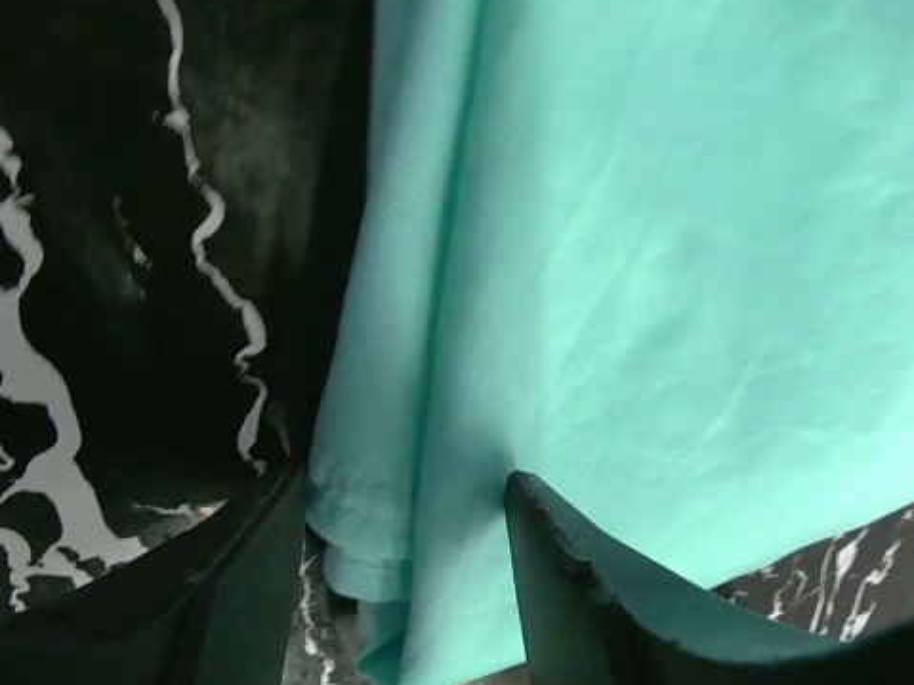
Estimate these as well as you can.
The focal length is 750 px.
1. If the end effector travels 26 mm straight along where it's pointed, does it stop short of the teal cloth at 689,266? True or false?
true
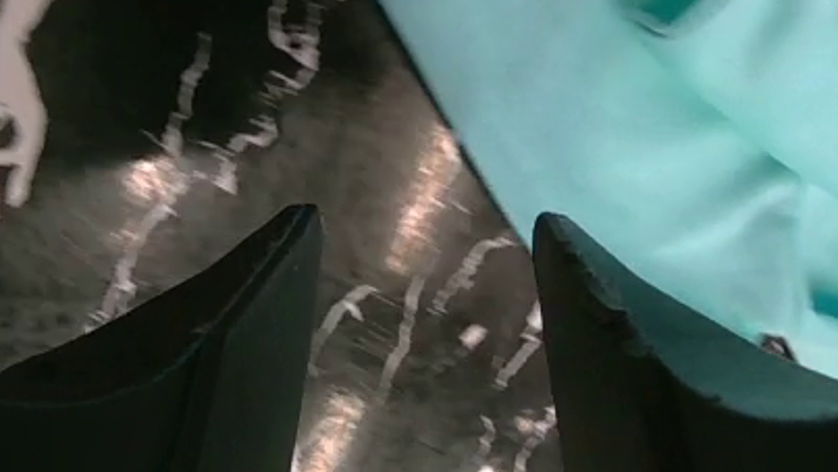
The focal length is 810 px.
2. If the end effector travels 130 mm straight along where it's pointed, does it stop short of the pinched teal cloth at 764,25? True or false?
false
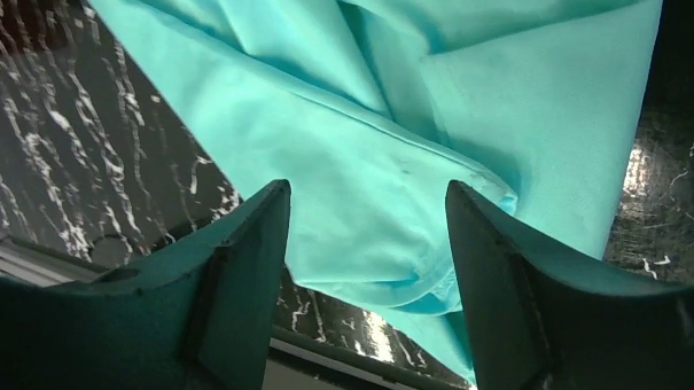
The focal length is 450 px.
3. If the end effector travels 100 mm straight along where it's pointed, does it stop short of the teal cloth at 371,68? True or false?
false
